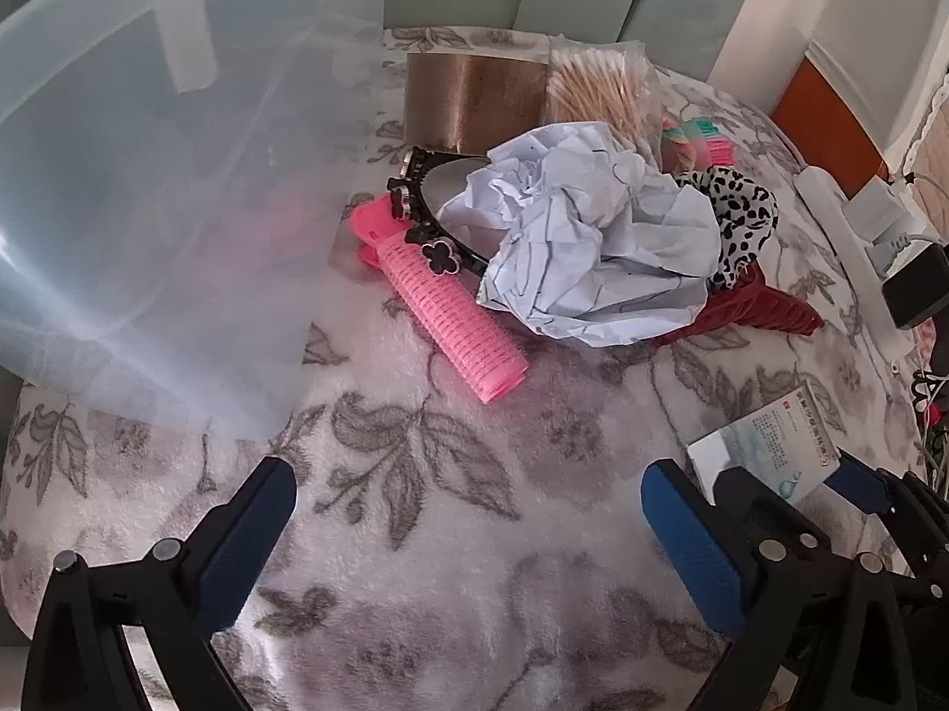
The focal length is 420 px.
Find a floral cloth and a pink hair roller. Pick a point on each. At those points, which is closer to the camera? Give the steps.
Floral cloth: pixel (469, 584), depth ≈ 12.0 cm
Pink hair roller: pixel (484, 356), depth ≈ 14.2 cm
Depths: 12.0 < 14.2
Closer to the camera: floral cloth
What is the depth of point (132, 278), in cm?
6.5
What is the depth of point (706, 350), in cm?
16.8
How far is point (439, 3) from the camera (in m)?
0.271
